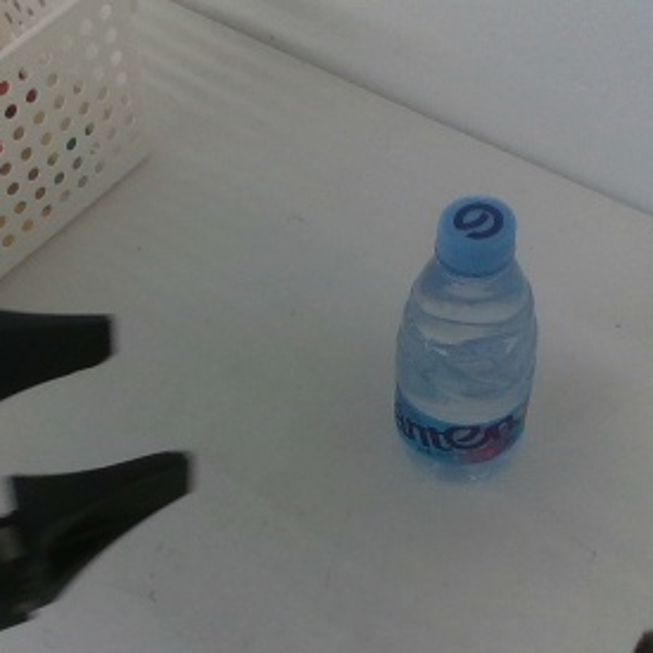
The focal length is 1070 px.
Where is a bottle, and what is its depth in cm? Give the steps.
Position in the image: (466, 335)
Edge pixels: (397, 335), (535, 340)
Size in pixels = √((535 - 397)² + (340 - 335)²) = 138 px
Real size ≈ 6.1 cm
Distance from the camera = focal length · real size / size in pixels = 1070 · 6.1 / 138 = 47.3 cm
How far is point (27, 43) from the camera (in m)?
0.571
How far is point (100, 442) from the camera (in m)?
0.594
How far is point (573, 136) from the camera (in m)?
0.644
